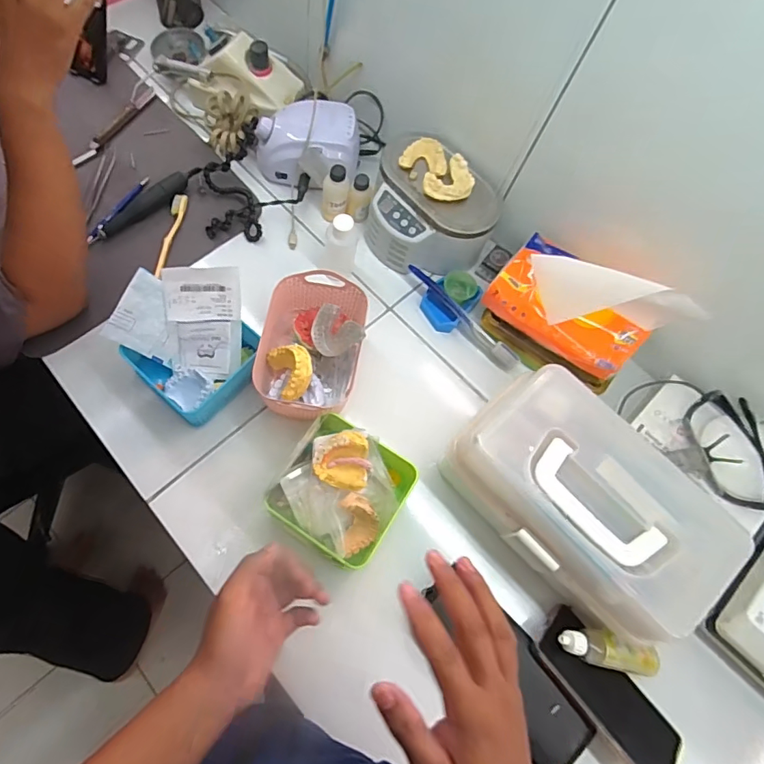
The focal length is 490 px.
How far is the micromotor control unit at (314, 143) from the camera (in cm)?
71.9
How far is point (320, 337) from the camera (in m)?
0.568
